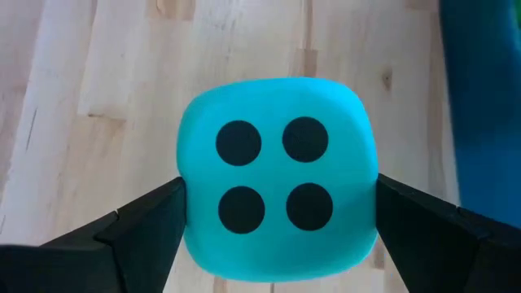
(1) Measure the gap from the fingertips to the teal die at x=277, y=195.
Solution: 1 cm
